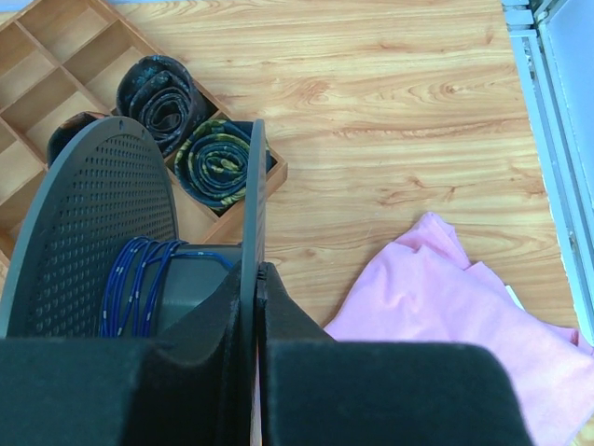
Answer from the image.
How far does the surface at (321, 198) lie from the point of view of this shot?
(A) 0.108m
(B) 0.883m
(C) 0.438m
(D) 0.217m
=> C
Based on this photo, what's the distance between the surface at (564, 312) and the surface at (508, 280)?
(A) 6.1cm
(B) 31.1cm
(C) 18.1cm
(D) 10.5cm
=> A
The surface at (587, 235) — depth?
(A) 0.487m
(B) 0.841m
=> A
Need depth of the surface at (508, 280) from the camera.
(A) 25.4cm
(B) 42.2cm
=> B
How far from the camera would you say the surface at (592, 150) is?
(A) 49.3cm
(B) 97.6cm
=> A
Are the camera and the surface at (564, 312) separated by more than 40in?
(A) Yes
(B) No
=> B
